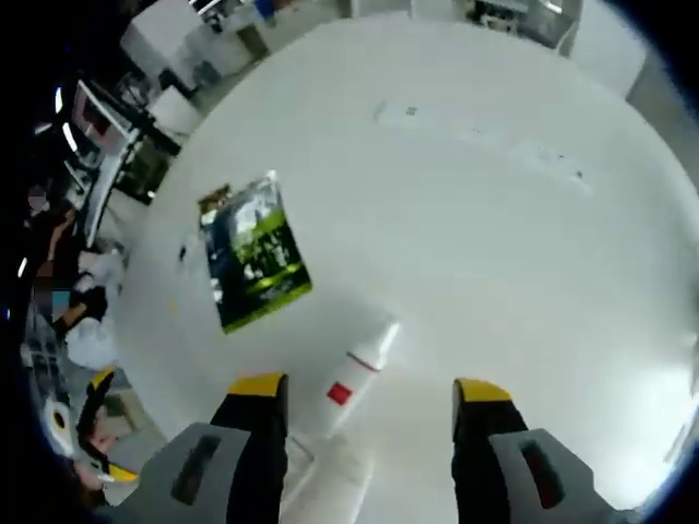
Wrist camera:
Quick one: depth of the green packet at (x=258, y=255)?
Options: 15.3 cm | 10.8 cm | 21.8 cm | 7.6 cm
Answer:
21.8 cm
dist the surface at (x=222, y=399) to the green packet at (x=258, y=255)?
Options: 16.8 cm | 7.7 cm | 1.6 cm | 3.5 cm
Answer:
16.8 cm
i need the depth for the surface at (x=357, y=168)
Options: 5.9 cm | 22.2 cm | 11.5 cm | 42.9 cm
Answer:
22.2 cm
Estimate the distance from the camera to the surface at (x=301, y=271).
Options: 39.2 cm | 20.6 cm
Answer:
20.6 cm
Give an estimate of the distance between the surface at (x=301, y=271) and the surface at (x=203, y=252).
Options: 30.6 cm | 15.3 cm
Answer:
15.3 cm
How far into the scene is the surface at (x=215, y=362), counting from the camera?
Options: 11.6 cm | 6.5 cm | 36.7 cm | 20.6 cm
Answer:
20.6 cm
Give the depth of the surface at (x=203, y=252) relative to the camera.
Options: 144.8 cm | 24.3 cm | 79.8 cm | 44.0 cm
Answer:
24.3 cm
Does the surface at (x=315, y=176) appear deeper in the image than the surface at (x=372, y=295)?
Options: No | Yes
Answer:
Yes
